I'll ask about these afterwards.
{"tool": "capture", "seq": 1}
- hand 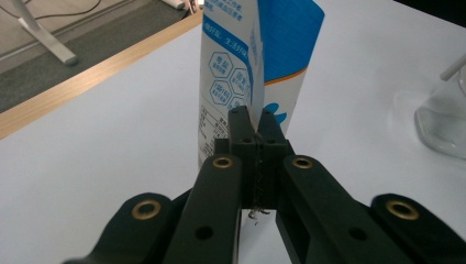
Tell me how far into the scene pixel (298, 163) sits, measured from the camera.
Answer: That's 8.1 centimeters.
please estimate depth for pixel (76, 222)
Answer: 19.9 centimeters.
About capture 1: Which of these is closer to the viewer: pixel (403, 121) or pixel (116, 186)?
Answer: The closer one is pixel (116, 186).
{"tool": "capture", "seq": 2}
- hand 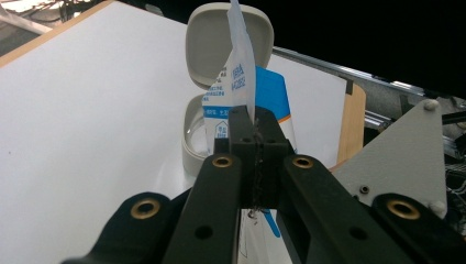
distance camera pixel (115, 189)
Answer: Roughly 26.7 centimeters.
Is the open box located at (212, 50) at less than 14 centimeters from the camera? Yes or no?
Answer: no
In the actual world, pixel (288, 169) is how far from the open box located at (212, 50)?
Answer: I get 16.2 centimeters.
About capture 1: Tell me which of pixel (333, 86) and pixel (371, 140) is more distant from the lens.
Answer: That would be pixel (333, 86).
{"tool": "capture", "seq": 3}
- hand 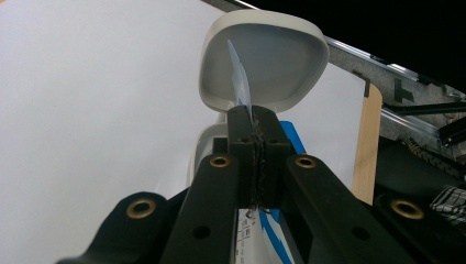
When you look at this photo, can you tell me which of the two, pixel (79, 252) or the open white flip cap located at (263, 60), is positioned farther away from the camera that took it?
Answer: pixel (79, 252)
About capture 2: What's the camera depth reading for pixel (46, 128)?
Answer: The depth is 30.1 centimeters.
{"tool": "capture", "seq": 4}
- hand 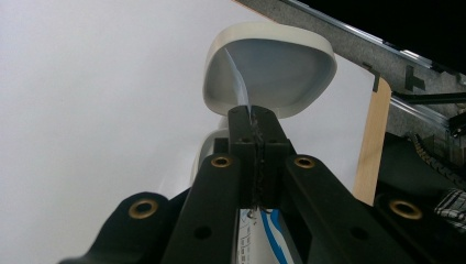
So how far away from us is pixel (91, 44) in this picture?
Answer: 29.6 centimeters, roughly.
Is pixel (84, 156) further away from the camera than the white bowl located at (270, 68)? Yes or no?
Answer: yes
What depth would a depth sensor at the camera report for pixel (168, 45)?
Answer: Looks like 32.0 centimeters.
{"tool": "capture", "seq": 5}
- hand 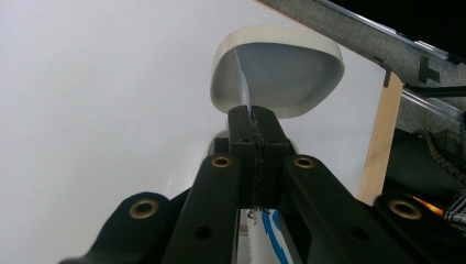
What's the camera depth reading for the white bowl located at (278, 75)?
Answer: About 14.4 centimeters.
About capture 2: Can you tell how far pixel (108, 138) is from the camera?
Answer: 30.5 centimeters.
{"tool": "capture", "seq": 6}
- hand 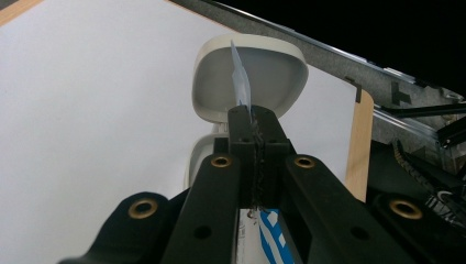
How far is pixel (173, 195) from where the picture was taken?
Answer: Depth: 26.0 centimeters.
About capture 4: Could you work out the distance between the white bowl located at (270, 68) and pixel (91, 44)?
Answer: ~26.3 centimeters
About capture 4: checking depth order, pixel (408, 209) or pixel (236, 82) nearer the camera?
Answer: The closer one is pixel (408, 209).
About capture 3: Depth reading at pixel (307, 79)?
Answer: About 15.7 centimeters from the camera.
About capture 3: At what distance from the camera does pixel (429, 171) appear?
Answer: It's roughly 34.8 centimeters from the lens.
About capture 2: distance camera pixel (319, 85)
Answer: Somewhere near 42.7 centimeters.
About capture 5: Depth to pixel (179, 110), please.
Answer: I'd say 28.6 centimeters.
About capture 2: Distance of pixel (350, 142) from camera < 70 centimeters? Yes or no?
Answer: yes
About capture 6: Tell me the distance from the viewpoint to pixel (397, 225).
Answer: Maybe 5.7 centimeters.
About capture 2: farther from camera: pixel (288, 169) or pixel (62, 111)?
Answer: Pixel (62, 111) is further away.
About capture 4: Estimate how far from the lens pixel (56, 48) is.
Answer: It's 28.4 centimeters away.
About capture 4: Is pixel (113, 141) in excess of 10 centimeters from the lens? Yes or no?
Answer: yes
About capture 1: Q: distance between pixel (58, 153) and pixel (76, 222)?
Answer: Roughly 7.5 centimeters.
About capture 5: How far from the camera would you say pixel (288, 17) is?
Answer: 37.7 centimeters or so.
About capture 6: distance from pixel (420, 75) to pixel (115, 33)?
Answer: Around 164.2 centimeters, point to point.
